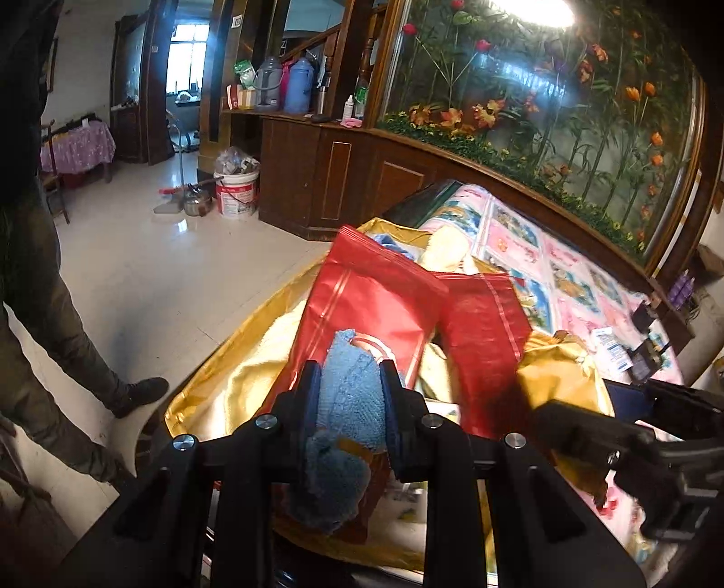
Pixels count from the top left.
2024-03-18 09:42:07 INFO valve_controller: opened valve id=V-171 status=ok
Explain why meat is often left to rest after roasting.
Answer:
Resting lets the juices settle back into the meat, so less runs out when it is cut.
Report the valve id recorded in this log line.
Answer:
The valve id is V-171.
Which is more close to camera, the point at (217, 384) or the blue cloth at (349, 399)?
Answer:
The blue cloth
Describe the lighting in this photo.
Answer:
The room is rather dim, with a bright glare reflecting off the glass panel at the top.
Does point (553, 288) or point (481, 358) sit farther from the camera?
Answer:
Point (553, 288)
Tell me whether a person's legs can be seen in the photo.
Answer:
Yes, on the left side.
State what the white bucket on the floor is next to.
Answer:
The white bucket is next to the dark wooden cabinet.
